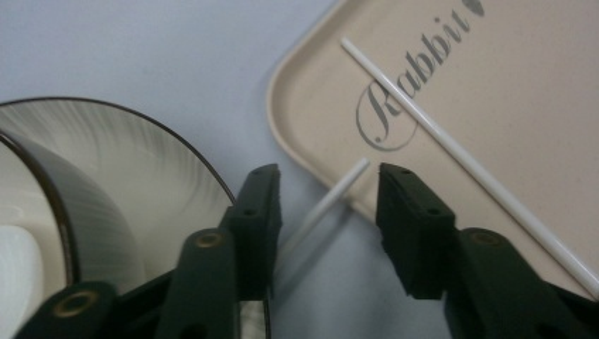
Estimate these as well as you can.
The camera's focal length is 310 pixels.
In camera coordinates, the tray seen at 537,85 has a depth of 14.6 centimetres.
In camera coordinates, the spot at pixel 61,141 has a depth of 13.3 centimetres.
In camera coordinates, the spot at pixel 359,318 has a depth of 12.5 centimetres.
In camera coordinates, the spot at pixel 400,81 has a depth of 14.9 centimetres.
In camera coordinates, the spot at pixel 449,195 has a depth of 13.4 centimetres.
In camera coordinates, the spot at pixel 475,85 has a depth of 14.7 centimetres.
